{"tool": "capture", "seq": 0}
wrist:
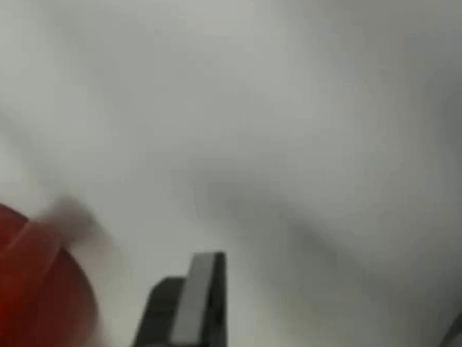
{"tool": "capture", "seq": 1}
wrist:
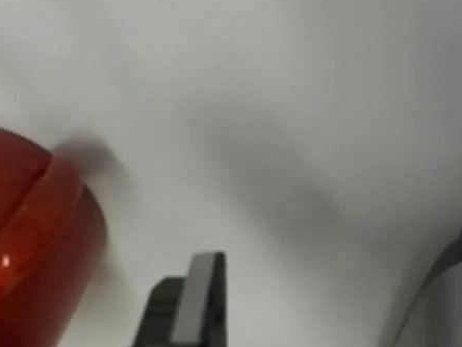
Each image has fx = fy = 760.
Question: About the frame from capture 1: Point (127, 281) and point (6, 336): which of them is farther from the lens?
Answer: Point (127, 281).

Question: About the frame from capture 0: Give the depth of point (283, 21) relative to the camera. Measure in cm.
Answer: 18 cm.

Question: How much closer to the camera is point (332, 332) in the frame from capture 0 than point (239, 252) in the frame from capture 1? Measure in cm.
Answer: 4 cm.

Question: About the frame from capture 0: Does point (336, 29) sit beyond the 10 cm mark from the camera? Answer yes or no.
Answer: Yes.

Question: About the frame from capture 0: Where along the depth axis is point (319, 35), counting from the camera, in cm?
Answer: 18 cm.

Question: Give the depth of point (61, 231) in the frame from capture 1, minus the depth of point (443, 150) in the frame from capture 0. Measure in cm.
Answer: 5 cm.

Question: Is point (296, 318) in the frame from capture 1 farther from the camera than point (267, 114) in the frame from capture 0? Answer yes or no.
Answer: Yes.

